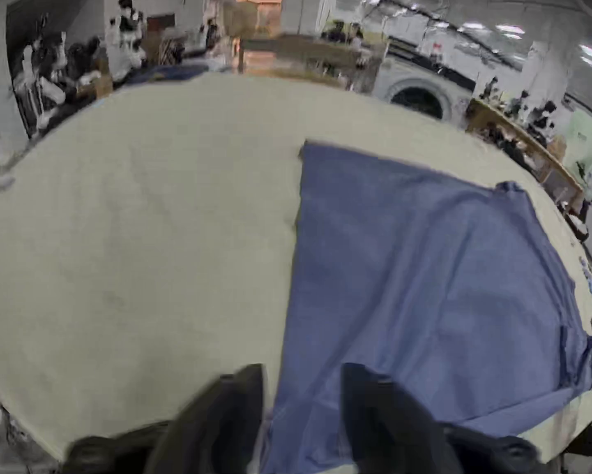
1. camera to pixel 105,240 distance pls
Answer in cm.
about 19.8 cm
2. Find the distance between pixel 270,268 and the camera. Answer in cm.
about 20.8 cm
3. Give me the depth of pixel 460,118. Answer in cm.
about 111.1 cm
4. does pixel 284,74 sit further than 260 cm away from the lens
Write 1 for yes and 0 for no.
0
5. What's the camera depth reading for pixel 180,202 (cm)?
about 24.7 cm
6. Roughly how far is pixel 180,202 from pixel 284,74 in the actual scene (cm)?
about 168.0 cm
